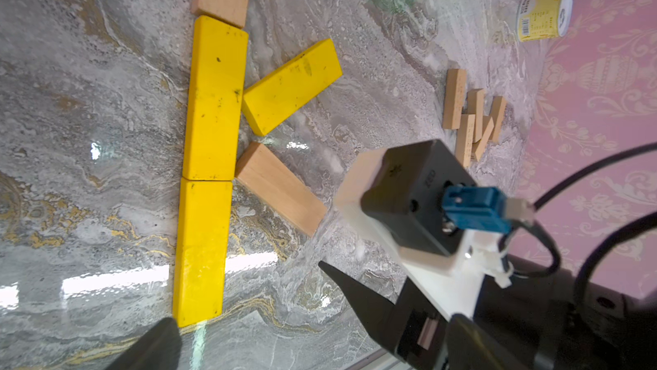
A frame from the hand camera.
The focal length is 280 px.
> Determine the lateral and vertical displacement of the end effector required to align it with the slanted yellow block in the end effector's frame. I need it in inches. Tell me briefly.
Just 0.6 in left and 1.9 in up.
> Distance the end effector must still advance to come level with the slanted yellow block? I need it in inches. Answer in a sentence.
I'd say 5.7 in.
